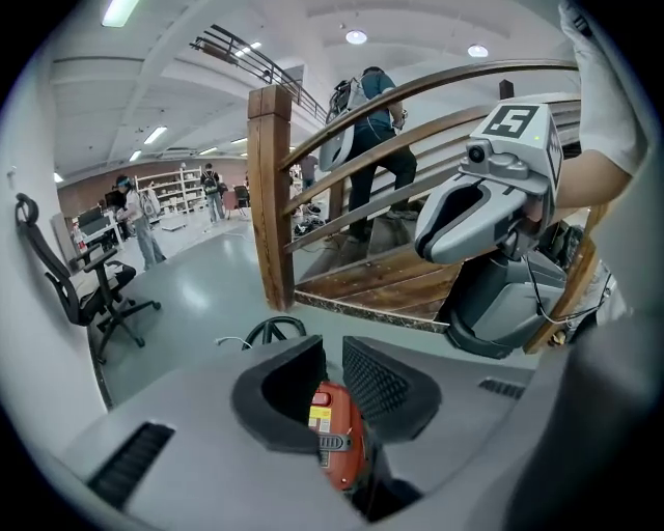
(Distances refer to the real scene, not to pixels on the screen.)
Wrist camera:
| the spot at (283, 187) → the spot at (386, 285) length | 78.3 cm |
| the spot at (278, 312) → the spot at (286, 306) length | 8.0 cm |
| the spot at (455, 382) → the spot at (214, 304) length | 141.9 cm |
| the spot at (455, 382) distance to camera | 5.0 cm |
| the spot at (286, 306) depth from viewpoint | 104.2 cm |
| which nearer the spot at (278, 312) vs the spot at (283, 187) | The spot at (283, 187) |
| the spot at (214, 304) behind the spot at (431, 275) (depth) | 25.0 cm |
